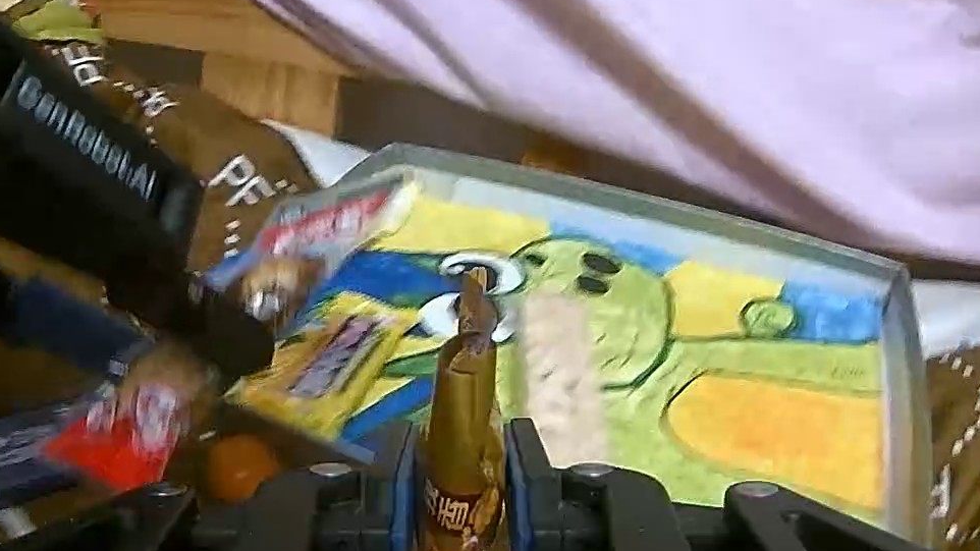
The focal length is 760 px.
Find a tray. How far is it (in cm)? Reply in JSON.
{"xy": [907, 368], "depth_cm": 35.6}
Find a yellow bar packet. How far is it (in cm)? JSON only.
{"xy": [341, 363], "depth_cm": 37.5}
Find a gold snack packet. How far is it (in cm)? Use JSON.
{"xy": [460, 439], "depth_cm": 12.8}
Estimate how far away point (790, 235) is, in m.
0.45
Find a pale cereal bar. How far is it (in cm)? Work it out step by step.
Pixel: (560, 368)
Endpoints: (525, 384), (596, 372)
Span in pixels = √((596 - 525)² + (384 - 372)²) = 72 px
Physical span ≈ 3.4 cm
Depth = focal length · physical span / span in pixels = 760 · 3.4 / 72 = 35.9 cm
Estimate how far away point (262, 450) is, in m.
0.32
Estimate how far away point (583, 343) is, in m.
0.36
